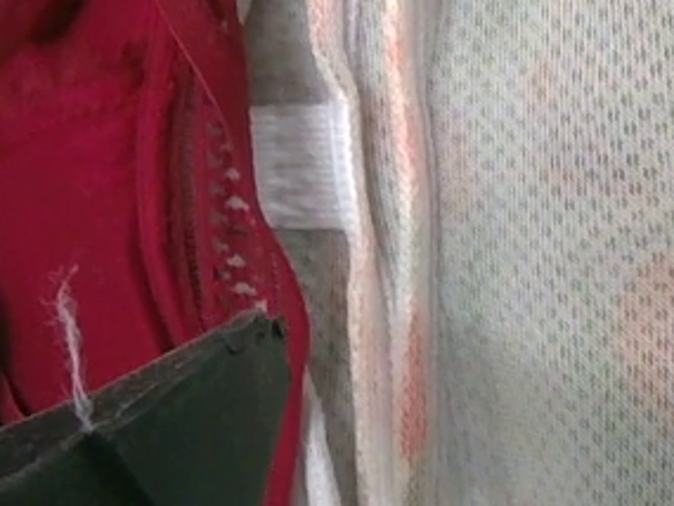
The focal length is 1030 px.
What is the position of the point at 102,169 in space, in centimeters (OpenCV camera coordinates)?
(-3.8, -1.5, 19.1)

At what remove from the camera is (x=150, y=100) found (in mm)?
183

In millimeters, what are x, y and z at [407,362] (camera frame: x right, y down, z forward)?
(13, 19, 181)

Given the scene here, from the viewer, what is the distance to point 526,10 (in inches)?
6.83

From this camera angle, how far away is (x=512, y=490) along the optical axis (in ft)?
0.602

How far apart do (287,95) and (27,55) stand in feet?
0.162

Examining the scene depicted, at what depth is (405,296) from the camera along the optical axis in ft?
0.593

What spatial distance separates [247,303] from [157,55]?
44mm

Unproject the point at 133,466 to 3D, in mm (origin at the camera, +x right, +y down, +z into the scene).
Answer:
(-19, 21, 108)

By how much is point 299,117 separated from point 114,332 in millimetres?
50

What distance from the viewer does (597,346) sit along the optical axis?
0.553 ft

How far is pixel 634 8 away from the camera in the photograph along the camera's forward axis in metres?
0.159

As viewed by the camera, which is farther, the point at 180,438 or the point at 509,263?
the point at 509,263

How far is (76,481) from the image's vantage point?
3.87 inches

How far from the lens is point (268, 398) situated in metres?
0.148

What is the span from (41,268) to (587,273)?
0.339ft

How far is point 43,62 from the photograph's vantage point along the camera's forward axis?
7.98 inches

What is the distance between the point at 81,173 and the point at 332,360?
2.14 inches

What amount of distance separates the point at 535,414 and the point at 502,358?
0.038ft
